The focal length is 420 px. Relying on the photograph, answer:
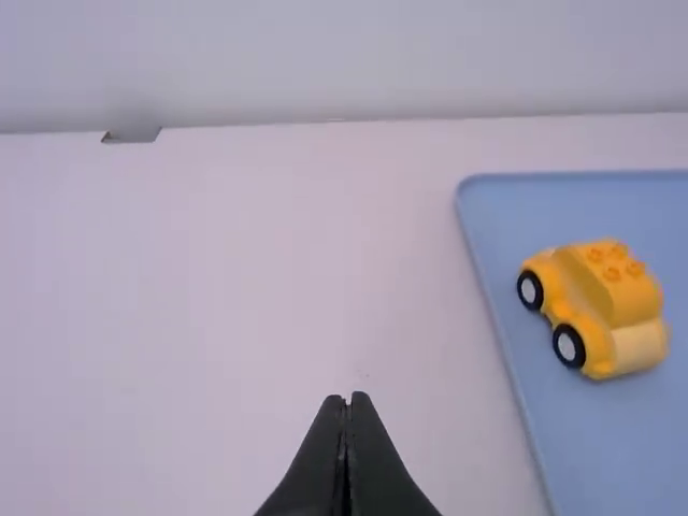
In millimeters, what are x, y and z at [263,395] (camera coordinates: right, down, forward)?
(-52, 85, 271)

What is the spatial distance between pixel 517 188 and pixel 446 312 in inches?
6.79

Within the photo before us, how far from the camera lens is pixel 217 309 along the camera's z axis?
320mm

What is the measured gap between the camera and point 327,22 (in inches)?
18.28

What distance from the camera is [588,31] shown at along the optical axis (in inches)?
18.75

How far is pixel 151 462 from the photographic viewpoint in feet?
0.796

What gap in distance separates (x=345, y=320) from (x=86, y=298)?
0.205 m

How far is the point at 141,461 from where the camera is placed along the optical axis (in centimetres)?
24.3

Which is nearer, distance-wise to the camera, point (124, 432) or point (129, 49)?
point (124, 432)

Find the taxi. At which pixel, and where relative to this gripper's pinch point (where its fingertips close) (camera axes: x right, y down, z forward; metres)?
(607,302), offset (0.156, -0.011, 0.155)

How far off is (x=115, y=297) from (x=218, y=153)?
0.698 ft

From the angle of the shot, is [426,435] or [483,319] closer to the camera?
[426,435]

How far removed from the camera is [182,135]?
1.654 feet

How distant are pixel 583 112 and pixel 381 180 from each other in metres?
0.316

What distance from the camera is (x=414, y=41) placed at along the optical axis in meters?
0.481

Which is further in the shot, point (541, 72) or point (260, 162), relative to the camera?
point (541, 72)

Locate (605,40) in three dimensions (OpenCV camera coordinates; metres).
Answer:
(0.301, -0.258, 0.483)

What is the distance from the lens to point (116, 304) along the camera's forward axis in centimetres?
32.5
